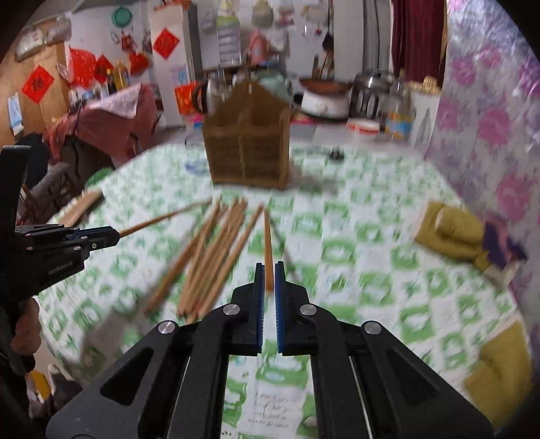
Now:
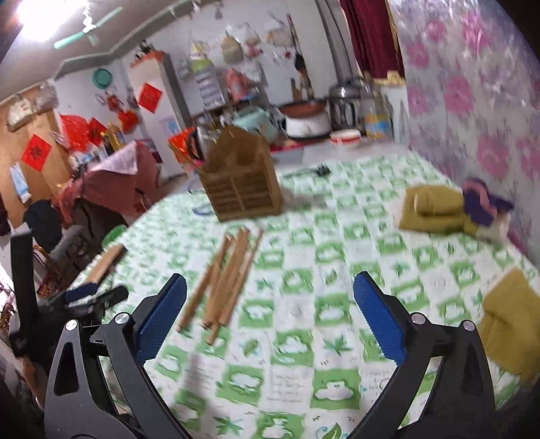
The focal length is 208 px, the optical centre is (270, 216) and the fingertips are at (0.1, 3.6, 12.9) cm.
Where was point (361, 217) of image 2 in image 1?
[375, 218]
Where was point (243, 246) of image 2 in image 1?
[237, 220]
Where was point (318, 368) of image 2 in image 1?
[311, 392]
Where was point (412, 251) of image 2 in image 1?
[425, 273]
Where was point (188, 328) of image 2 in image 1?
[158, 313]
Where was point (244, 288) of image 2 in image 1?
[232, 274]
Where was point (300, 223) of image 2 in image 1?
[306, 208]
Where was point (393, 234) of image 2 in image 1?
[408, 247]
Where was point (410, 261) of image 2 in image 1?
[422, 284]
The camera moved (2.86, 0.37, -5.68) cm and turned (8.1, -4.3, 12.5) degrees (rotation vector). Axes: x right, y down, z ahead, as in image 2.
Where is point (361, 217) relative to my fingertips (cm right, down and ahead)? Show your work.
Match in image 1: (375, 218)
Lens distortion: too large to triangulate
Depth by eye ~ 34.0 cm
Right of the camera ~ 15.9 cm
Down from the camera ~ 0.2 cm
Offset = (right, down, depth) - fingertips = (15.9, 0.2, 34.0) - (0.1, 3.6, 12.9) = (15.8, -3.4, 21.1) cm
Between the fingers? no
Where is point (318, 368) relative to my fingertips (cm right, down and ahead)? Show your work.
Match in image 1: (311, 392)
Lens distortion: too large to triangulate
Depth by eye ~ 15.4 cm
Right of the camera ~ 4.5 cm
Down from the camera ~ 14.4 cm
Offset = (right, down, depth) - fingertips = (4.5, 14.4, 15.4) - (0.1, 3.6, 12.9) = (4.4, 10.8, 2.5) cm
Between the fingers? no
